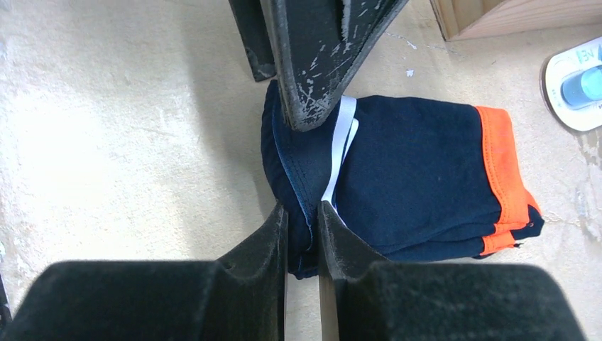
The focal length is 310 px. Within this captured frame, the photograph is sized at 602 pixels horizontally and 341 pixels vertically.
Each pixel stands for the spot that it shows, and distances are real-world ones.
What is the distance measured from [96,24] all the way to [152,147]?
66mm

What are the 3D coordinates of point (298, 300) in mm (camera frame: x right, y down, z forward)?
(-4, 63, 156)

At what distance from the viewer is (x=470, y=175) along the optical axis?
0.17m

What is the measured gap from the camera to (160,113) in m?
0.15

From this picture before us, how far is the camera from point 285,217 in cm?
12.1

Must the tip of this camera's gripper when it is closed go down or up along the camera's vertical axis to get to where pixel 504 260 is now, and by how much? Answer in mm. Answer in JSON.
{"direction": "down", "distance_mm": 42}

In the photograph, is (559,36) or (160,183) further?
(559,36)

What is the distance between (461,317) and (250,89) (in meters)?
0.16

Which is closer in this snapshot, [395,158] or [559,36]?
[395,158]

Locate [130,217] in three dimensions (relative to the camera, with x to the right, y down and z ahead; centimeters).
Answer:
(-7.9, 1.8, 13.7)

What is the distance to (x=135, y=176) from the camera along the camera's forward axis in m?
0.14

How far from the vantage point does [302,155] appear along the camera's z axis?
0.457 feet

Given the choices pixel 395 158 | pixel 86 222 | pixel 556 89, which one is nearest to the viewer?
pixel 86 222

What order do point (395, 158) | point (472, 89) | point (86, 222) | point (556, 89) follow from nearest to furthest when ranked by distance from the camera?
point (86, 222) < point (395, 158) < point (472, 89) < point (556, 89)

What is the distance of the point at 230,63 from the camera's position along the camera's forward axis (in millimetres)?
165

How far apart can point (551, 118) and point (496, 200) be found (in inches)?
5.76

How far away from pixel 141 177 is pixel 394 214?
124 millimetres

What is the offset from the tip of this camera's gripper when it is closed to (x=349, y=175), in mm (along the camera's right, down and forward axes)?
(24, -15, 9)

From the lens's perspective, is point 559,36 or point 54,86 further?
point 559,36

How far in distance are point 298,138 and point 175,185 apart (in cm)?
6.3

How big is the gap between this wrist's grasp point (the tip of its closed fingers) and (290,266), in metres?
0.03

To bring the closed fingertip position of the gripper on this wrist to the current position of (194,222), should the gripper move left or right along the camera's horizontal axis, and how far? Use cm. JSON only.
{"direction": "left", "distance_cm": 5.2}

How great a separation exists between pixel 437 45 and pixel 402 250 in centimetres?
15.3

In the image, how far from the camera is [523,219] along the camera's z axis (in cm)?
16.4

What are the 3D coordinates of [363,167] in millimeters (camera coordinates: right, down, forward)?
(30, -4, 161)

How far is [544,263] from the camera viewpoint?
8.64 inches

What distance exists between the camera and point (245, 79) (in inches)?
6.57
